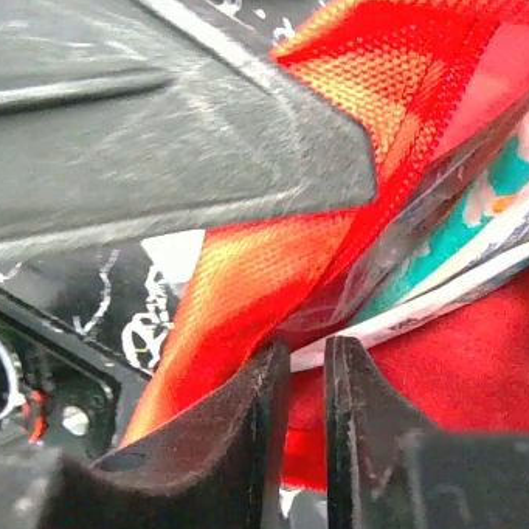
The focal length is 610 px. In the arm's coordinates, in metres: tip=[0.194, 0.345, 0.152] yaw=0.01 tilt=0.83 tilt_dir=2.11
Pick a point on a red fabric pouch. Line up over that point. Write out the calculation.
Red fabric pouch: at (402, 70)
Going straight down, the gripper lands at: (306, 347)
Offset right in the image ~ 0.037 m
Offset up in the image ~ 0.058 m
Image right, in the arm's axes = (cos(yaw), sin(yaw)) = (cos(0.01), sin(0.01)) = (1.000, 0.010)
Image up, in the arm's axes = (-sin(yaw), cos(yaw)) = (-0.010, 1.000)
Move = offset right * image right + offset up * image up = 0.037 * (1.000, 0.010) + 0.058 * (-0.010, 1.000) = (0.036, 0.058) m
Target = tip + move = (0.194, 0.345) + (0.036, 0.058) = (0.230, 0.403) m
Length of the move = sqrt(0.036**2 + 0.058**2) = 0.068 m
Lined up before moving (within 0.02 m)? 0.068 >= 0.02, so no
